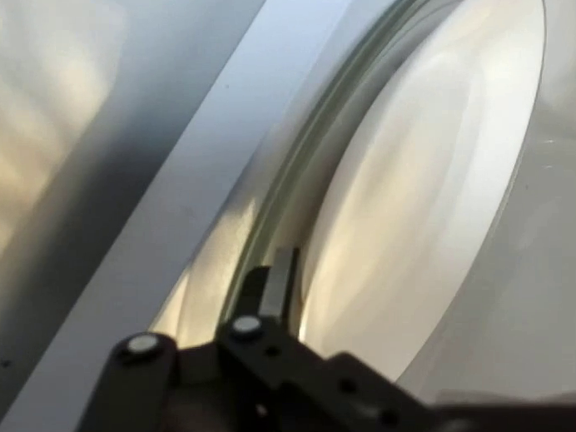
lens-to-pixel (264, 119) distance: 166 mm.
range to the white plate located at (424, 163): 235 mm.
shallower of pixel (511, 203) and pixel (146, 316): Pixel (146, 316).
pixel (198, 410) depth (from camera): 112 mm.
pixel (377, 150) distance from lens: 184 mm.
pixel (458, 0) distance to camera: 182 mm.
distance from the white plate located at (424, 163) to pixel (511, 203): 184 mm.
